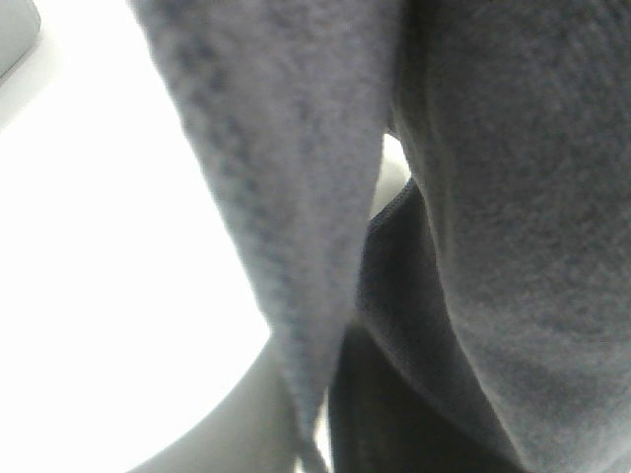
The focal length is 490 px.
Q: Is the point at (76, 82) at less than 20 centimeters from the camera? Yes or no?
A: No
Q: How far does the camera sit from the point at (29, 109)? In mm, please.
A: The point at (29, 109) sits about 298 millimeters away.
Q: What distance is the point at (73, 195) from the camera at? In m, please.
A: Its depth is about 0.257 meters.
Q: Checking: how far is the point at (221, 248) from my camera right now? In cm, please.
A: 23.0 centimeters or so.
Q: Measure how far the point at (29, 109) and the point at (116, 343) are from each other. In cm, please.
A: I get 17.4 centimeters.
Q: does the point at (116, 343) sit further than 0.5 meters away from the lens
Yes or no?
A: No
